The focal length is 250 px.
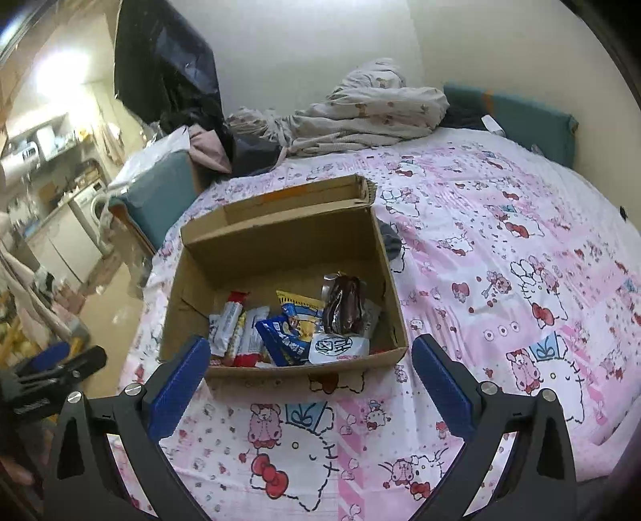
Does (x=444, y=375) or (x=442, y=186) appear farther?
(x=442, y=186)

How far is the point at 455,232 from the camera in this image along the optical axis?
0.40 meters

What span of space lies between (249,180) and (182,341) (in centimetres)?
73.3

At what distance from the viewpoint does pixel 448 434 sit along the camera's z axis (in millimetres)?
189

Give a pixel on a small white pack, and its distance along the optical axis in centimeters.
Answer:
(339, 347), 28.3 centimeters

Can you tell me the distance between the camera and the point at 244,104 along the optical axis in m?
1.35

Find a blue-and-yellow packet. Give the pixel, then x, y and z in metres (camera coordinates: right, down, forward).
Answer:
(289, 333), at (-0.026, 0.079, 0.287)

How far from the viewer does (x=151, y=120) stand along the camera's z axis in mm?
974

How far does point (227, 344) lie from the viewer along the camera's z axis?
0.31 metres

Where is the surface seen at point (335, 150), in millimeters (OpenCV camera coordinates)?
(101, -462, 902)

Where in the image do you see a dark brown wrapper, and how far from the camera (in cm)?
(345,305), 31.6 cm

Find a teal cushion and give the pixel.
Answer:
[521,116]

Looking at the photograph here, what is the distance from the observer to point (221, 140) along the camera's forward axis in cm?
100.2

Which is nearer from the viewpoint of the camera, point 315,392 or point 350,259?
point 315,392

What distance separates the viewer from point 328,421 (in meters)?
0.24

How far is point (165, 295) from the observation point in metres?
0.48

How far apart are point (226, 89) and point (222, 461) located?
1.84m

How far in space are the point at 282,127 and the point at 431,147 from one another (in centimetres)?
75.7

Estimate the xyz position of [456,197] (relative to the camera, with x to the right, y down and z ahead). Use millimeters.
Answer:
(337, -159, 482)

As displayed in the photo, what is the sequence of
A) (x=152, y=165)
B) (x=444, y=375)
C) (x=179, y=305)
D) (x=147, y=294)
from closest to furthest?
(x=444, y=375), (x=179, y=305), (x=147, y=294), (x=152, y=165)

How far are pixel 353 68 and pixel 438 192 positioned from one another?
1294mm
